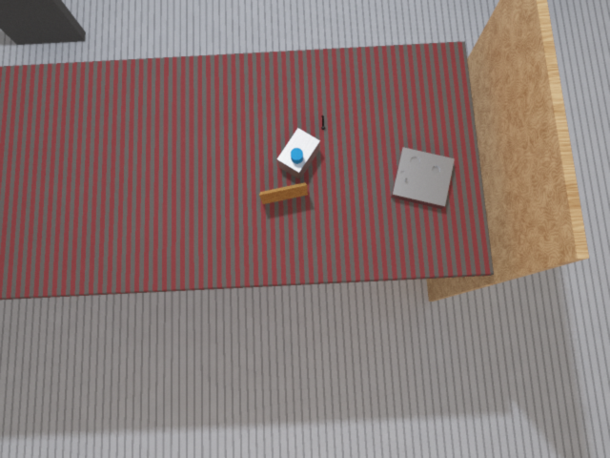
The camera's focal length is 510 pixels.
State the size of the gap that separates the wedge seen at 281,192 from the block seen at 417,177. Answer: 19.7 cm
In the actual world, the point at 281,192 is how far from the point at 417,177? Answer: 32.0 cm
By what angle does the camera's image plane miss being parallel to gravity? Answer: 78 deg
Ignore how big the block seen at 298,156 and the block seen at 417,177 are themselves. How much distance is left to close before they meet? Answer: 19.1 cm
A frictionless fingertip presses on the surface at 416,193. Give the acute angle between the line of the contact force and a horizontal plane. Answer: 90 deg
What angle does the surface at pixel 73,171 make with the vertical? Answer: 90 deg
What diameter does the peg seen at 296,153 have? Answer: 3.0 cm
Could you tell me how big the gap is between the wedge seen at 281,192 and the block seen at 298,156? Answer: 0.9 cm
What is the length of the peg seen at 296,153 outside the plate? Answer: 2.7 cm
